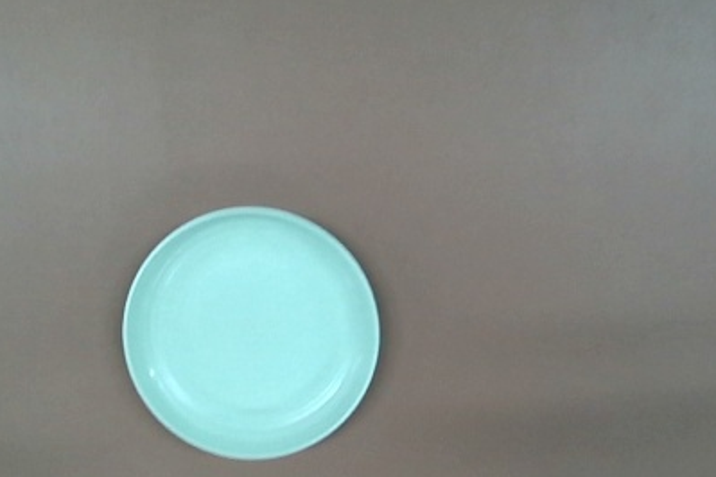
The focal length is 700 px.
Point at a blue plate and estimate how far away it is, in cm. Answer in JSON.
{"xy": [250, 330], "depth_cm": 55.9}
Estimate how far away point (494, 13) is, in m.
0.520
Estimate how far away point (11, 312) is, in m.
0.561
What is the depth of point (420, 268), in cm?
55.4
